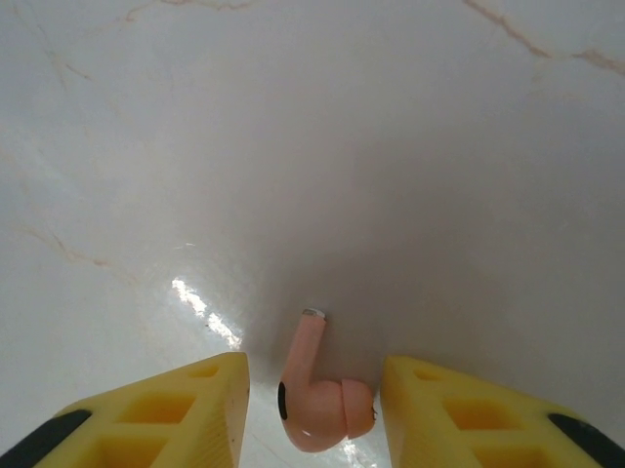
If I'm looking through this camera, how far away is point x=144, y=112?
About 9.7 centimeters
If I'm looking through this camera, how far away is point x=580, y=126?
About 7.5 centimeters
If I'm looking through this camera, how far away is point x=52, y=311?
About 11.4 centimeters
If I'm looking through this camera, how far away is point x=599, y=41?
About 7.2 centimeters
If I'm looking through this camera, how far away is point x=584, y=369?
About 8.2 centimeters
If I'm looking through this camera, how far away is point x=74, y=301?
About 11.2 centimeters
I'd like the distance from the camera to point x=185, y=341.
About 10.5 centimeters
